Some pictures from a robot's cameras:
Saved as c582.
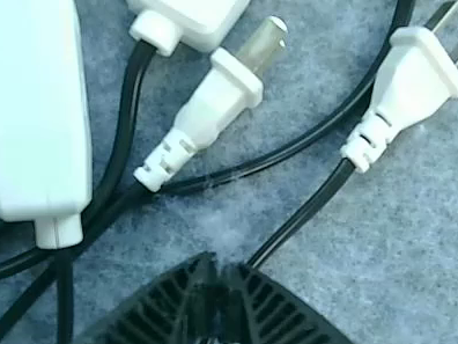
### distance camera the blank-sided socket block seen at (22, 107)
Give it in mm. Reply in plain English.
Close to 111 mm.

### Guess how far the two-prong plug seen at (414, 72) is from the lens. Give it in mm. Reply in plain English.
133 mm from the camera.

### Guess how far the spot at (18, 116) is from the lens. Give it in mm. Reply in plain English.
Around 110 mm.

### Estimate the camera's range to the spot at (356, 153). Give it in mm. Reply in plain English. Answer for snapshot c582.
Approximately 133 mm.

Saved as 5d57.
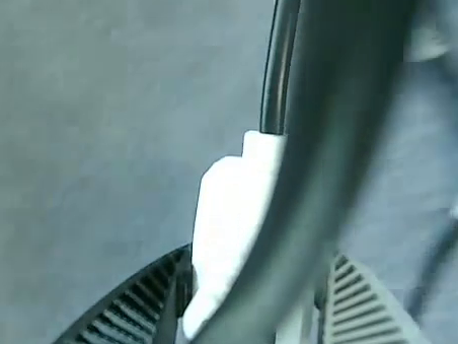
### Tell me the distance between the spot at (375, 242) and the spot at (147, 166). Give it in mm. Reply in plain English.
It comes to 122 mm.

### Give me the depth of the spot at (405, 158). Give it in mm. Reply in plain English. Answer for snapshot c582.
It's about 145 mm away.

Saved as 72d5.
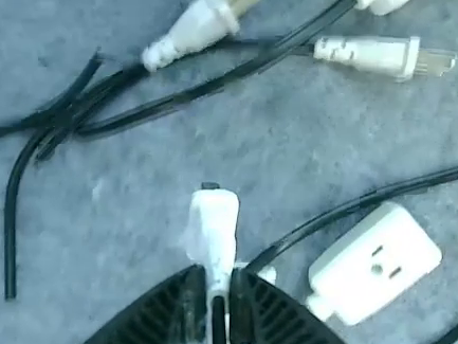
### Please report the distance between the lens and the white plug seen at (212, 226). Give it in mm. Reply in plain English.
Roughly 135 mm.

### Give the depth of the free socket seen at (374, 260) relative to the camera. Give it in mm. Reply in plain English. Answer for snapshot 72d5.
Its depth is about 191 mm.

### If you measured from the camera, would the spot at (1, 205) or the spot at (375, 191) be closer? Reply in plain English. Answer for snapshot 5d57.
the spot at (375, 191)

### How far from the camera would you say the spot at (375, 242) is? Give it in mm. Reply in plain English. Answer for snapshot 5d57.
212 mm from the camera.

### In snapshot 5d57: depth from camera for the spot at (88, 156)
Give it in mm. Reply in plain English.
Estimated at 258 mm.

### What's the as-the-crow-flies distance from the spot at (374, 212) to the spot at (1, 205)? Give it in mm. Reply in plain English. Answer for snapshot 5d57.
roughly 227 mm

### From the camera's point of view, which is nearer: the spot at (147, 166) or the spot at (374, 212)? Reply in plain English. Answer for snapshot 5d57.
That would be the spot at (374, 212).

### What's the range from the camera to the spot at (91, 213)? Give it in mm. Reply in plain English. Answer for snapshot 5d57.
I'd say 267 mm.

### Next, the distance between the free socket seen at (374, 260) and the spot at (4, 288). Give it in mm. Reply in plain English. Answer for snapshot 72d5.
Estimated: 157 mm.

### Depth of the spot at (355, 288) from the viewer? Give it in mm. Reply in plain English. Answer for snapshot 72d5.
192 mm, roughly.

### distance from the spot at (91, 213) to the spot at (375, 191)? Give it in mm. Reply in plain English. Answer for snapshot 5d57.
~159 mm

